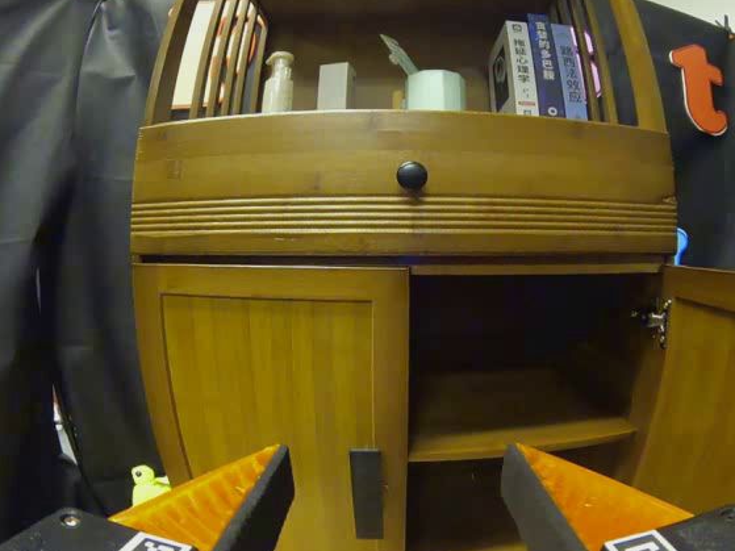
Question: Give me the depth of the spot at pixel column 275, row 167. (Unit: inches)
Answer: 13.6

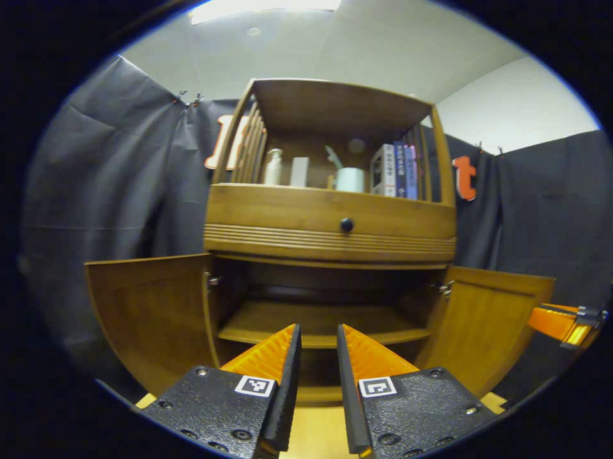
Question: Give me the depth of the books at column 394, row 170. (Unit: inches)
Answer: 11.9

